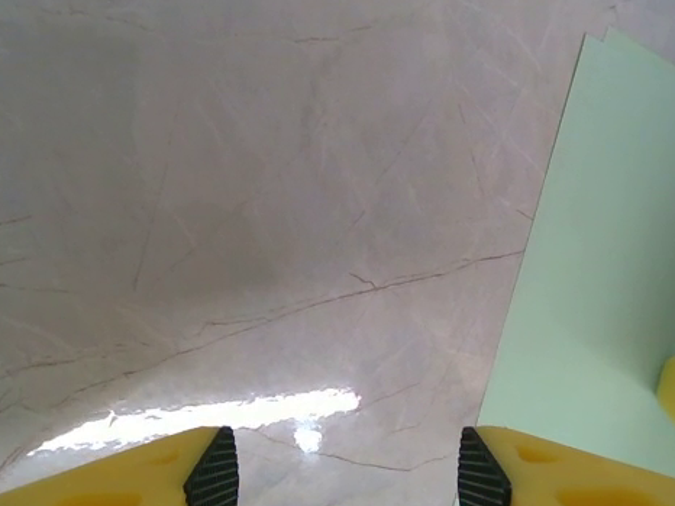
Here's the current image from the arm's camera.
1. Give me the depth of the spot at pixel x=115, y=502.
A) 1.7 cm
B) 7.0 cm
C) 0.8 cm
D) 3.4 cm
B) 7.0 cm
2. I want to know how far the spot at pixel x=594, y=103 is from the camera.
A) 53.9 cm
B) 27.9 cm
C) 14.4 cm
C) 14.4 cm
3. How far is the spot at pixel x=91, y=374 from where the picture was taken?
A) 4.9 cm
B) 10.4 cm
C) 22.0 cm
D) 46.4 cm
B) 10.4 cm
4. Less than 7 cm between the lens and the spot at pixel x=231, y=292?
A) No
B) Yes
A) No
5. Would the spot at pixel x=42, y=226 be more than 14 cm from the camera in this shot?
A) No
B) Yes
A) No
